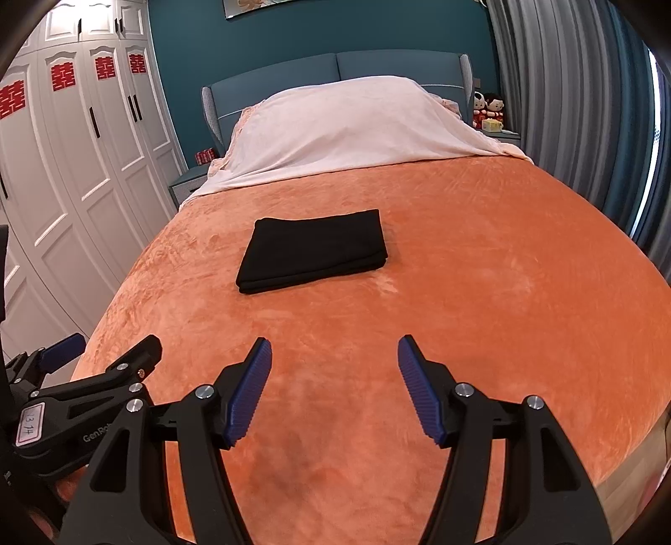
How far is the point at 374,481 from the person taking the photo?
0.218 meters

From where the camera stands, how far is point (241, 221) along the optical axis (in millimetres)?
775

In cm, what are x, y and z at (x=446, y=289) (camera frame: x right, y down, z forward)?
(20.1, 2.9, 43.3)

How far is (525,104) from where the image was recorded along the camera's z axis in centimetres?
114.7

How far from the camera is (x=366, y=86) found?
938 millimetres

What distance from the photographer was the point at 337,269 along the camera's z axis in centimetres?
49.4

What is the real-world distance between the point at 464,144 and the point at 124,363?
1293mm

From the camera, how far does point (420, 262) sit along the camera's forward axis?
1.638 feet

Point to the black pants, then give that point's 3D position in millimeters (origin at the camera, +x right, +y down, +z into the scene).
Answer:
(313, 250), at (-41, -45, 519)

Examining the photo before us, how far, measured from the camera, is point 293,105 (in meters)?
1.017

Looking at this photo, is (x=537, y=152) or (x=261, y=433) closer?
(x=261, y=433)

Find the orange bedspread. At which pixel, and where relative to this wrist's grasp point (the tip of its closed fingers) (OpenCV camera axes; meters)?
(461, 273), offset (0.244, -0.036, 0.326)

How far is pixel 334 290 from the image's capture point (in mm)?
475

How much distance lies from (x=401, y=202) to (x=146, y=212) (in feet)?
5.265

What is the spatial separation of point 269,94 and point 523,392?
6.144 ft

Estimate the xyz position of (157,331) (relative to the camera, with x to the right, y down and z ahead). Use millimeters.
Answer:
(-384, 128, 454)

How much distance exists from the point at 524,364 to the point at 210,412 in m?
0.398

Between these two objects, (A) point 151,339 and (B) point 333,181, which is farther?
(B) point 333,181
